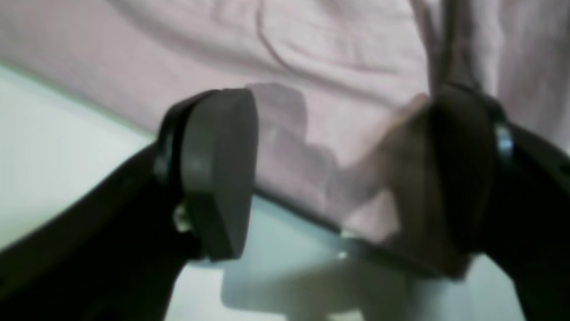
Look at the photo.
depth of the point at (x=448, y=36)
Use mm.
Maybe 116 mm.
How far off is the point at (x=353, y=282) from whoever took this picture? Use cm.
Somewhere near 12.9 cm.
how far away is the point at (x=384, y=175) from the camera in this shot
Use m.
The camera is 0.122 m from the point at (x=384, y=175).
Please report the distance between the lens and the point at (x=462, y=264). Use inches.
About 4.8 in.
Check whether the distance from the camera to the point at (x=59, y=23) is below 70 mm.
no
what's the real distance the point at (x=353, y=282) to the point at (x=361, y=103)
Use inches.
Looks like 2.3 in.
